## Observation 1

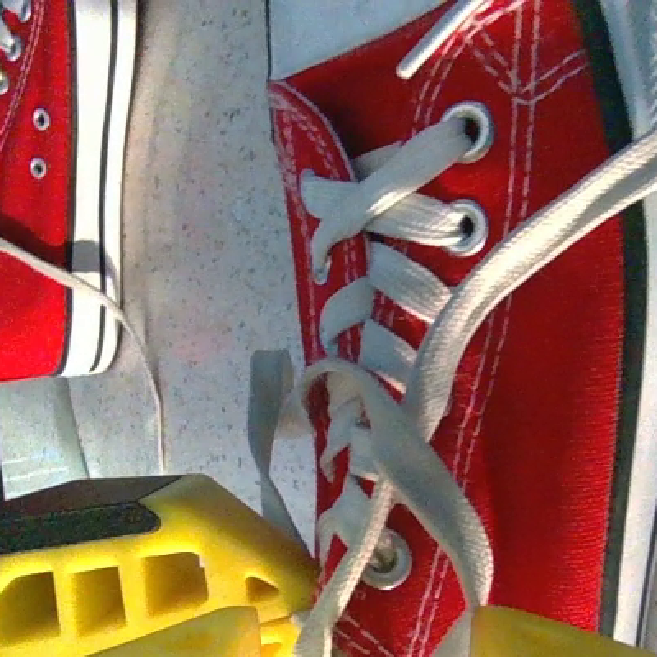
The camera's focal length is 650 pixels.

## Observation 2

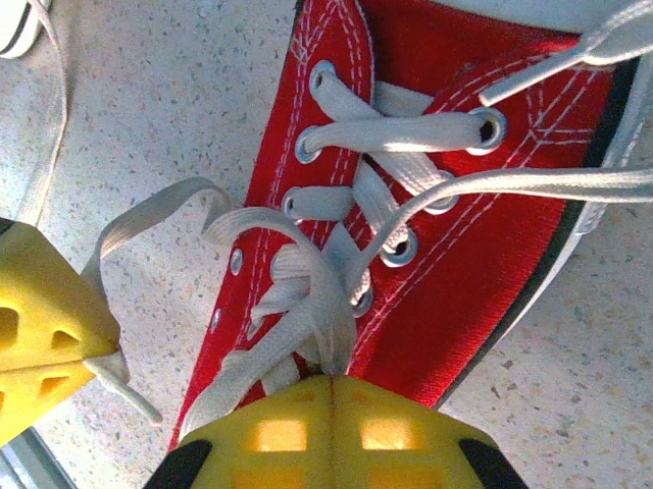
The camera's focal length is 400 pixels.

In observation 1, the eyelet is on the right.
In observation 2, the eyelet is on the right.
